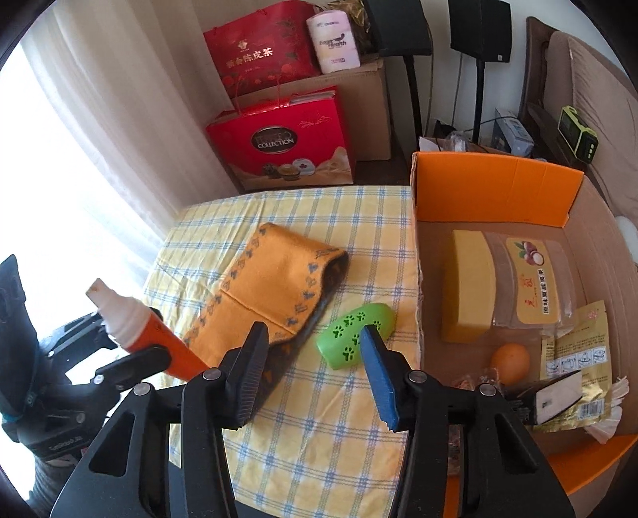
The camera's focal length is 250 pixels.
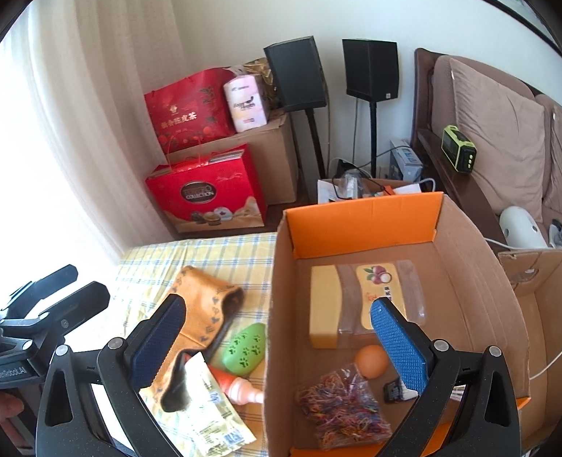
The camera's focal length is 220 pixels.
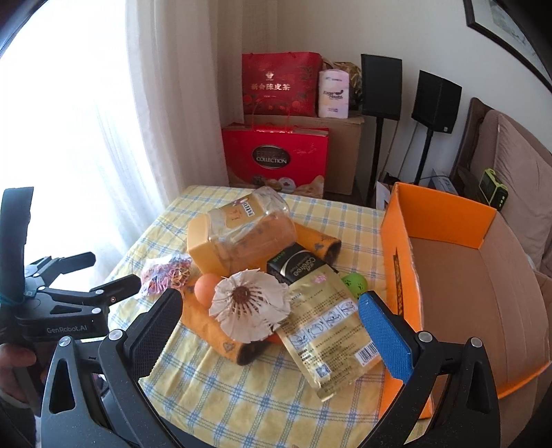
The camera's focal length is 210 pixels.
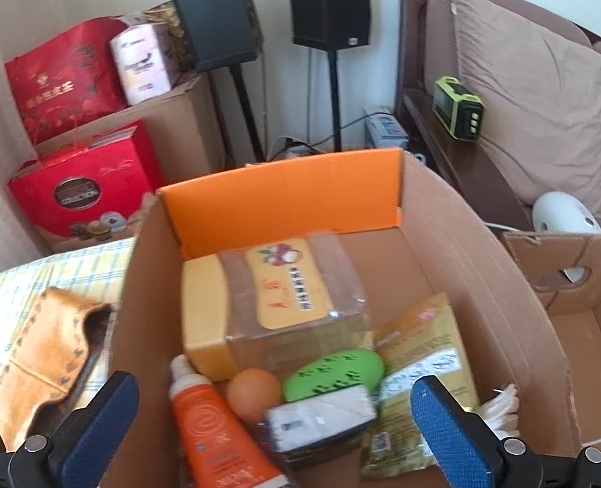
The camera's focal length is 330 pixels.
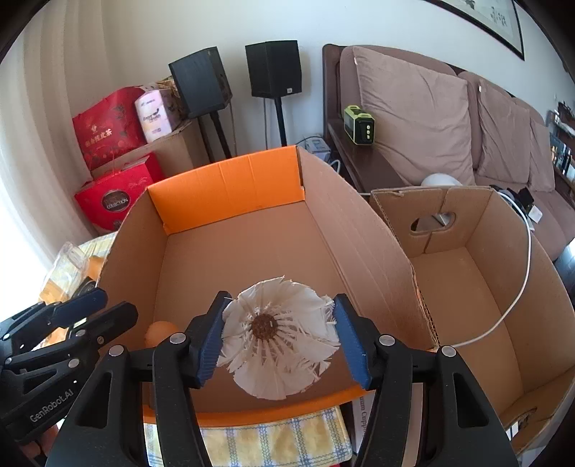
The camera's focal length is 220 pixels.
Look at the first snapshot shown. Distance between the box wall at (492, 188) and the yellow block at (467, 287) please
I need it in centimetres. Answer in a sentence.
It comes to 13.5cm.
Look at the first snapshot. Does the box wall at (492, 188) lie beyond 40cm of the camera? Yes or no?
No.
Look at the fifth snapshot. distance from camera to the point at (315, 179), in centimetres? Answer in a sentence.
The camera is 28.3cm from the point at (315, 179).
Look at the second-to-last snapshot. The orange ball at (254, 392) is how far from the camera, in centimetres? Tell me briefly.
Estimated at 19.8cm.
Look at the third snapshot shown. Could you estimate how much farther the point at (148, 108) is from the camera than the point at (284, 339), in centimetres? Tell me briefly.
By about 10.8cm.
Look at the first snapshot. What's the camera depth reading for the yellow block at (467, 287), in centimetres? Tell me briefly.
15.3cm, roughly.
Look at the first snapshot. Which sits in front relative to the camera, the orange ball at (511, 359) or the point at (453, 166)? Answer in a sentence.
The orange ball at (511, 359) is nearer.
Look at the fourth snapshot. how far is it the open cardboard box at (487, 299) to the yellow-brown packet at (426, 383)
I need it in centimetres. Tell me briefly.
Roughly 15.2cm in a straight line.
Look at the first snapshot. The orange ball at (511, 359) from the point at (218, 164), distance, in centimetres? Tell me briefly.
Looks like 59.0cm.
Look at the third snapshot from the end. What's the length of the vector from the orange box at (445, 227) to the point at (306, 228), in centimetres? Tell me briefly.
24.9cm
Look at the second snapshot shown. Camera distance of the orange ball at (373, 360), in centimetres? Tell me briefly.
18.3cm, roughly.
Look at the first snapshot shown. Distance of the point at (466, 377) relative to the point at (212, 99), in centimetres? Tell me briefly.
72.7cm or so.
